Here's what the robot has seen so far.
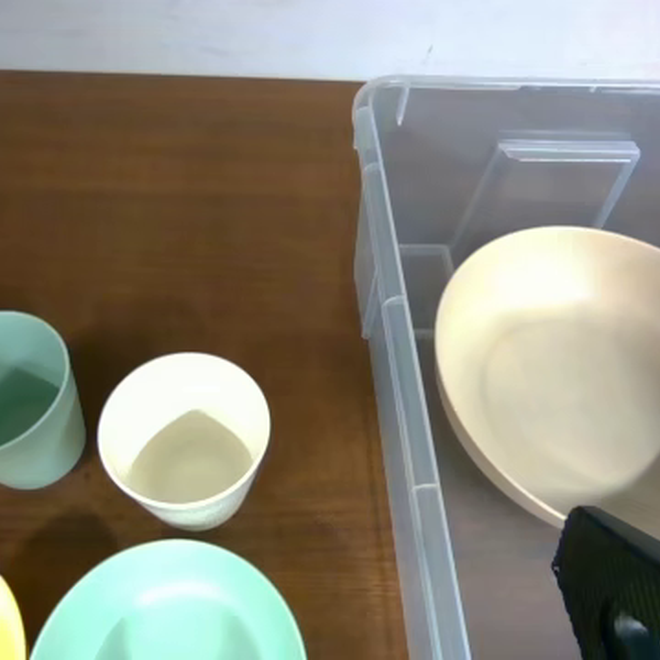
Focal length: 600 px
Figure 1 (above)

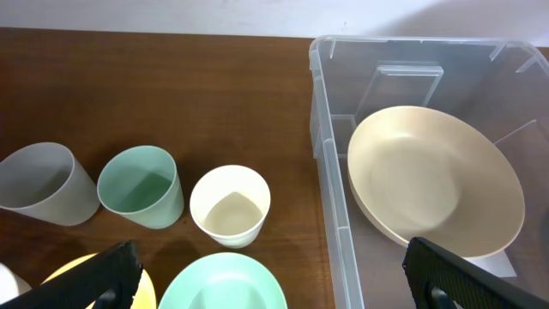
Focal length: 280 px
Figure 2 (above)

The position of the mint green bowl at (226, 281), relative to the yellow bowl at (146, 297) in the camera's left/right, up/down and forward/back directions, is 7.9 cm to the right, 0.8 cm up and 1.9 cm forward.
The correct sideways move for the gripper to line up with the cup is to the left.
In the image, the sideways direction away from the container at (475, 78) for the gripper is left.
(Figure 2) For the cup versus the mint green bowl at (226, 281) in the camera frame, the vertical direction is up.
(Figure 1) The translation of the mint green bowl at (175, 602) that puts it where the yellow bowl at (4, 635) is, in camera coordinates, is 7.8 cm to the left, 0.7 cm down and 2.0 cm back.
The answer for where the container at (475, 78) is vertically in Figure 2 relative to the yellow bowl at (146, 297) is up.
